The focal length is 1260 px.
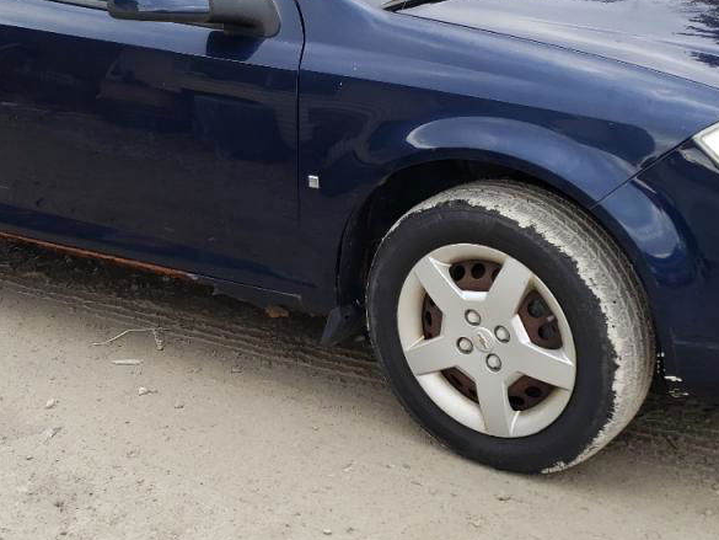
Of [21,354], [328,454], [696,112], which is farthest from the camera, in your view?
[21,354]

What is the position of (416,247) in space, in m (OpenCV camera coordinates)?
(0.13, -0.05, 3.00)

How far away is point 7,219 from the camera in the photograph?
385 centimetres

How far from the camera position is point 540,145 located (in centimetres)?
280

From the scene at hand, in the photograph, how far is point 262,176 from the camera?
10.7ft

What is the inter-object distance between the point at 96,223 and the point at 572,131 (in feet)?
4.98

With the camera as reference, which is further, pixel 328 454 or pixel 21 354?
pixel 21 354

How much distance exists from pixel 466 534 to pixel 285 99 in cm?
113

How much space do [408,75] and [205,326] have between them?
54.8 inches

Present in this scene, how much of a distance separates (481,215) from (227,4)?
858mm

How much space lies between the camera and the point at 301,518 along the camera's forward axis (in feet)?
9.96

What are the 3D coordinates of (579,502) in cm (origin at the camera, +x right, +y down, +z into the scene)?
(52, 54, 304)

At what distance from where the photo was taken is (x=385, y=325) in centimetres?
315

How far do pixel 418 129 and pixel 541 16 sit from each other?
0.44 metres

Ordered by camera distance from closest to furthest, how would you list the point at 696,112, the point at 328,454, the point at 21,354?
the point at 696,112 < the point at 328,454 < the point at 21,354

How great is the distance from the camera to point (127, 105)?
3409mm

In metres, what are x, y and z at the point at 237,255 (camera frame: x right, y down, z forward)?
(-0.33, -0.04, 3.40)

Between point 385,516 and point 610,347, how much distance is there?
26.7 inches

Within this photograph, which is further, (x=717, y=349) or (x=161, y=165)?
(x=161, y=165)

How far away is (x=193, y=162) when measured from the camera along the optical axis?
3354mm

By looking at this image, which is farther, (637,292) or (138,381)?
(138,381)

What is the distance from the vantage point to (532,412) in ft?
9.88

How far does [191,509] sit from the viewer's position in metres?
3.09
